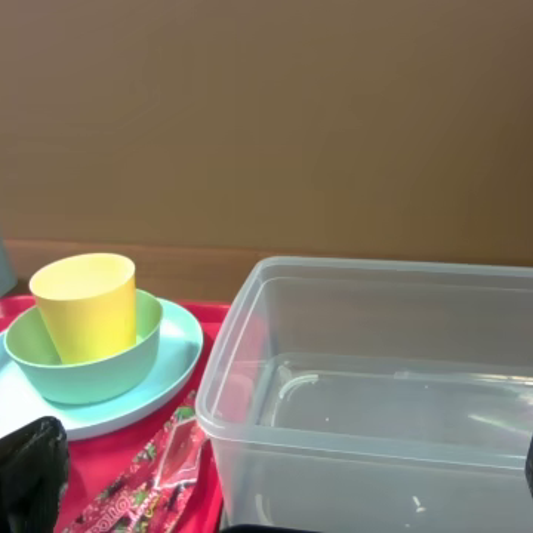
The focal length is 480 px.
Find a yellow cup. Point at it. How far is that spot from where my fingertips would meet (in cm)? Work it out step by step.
Where the fingertips would meet: pixel (296, 441), depth ≈ 9.5 cm
Yellow cup: pixel (83, 286), depth ≈ 36.6 cm
Ahead = object depth − fingertip depth = 36.6 − 9.5 = 27.1 cm
Right of the fingertips ≈ -16.3 cm
Down from the fingertips ≈ -1.8 cm
Distance = √(ahead² + right² + down²) = √(27.1² + (-16.3)² + (-1.8)²) = 31.7 cm
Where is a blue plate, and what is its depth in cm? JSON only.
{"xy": [0, 394], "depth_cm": 36.5}
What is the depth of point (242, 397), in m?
0.30
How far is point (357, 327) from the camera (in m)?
0.38
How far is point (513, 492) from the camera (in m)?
0.21
